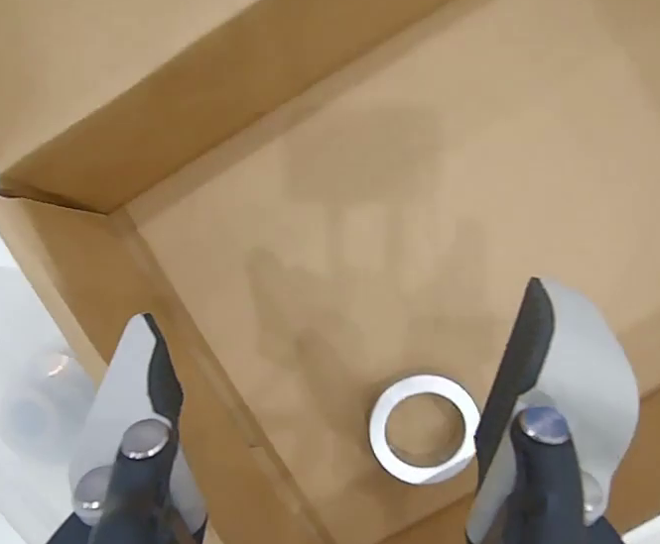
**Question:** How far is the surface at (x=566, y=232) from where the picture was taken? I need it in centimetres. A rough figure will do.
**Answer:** 21 centimetres

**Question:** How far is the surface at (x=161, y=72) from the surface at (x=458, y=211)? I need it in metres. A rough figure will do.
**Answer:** 0.13 metres

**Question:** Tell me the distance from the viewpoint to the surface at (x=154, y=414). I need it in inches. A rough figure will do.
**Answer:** 4 inches

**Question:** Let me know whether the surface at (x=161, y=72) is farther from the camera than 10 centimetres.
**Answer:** yes

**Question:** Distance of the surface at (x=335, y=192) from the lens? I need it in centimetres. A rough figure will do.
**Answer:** 22 centimetres

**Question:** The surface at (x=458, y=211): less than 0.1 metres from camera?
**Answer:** no

